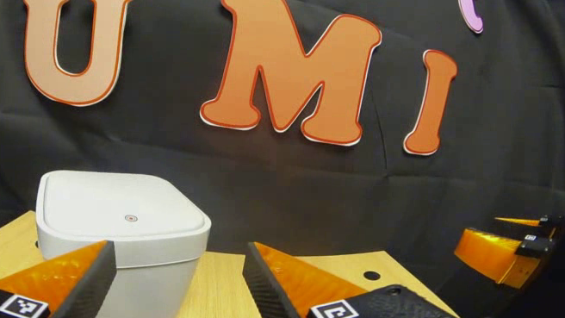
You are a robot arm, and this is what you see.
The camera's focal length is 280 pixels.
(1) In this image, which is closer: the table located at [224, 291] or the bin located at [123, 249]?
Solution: The bin.
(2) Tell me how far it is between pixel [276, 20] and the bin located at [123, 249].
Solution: 0.556 meters.
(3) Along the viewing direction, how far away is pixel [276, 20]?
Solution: 0.529 meters.
